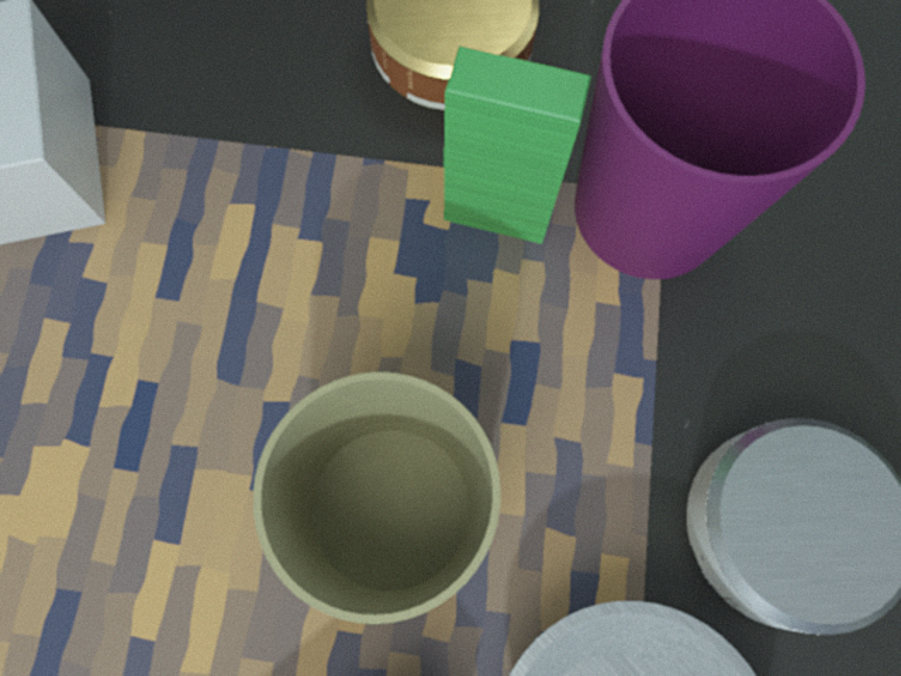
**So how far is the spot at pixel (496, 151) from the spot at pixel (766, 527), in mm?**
184 millimeters

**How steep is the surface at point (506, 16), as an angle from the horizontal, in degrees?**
0 deg

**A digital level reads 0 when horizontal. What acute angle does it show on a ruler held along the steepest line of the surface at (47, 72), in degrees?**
90 deg

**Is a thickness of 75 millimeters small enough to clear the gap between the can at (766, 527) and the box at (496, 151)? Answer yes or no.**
yes

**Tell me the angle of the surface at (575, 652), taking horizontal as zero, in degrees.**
55 deg

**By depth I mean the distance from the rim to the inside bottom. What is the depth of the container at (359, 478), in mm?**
75 millimeters

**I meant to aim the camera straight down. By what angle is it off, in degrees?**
17 deg

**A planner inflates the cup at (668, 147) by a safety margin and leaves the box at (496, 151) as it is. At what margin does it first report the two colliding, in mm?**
3 millimeters

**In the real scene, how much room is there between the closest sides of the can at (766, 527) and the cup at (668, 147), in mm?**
78 millimeters

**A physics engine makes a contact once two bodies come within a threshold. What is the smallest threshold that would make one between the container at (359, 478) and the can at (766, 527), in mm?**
89 millimeters

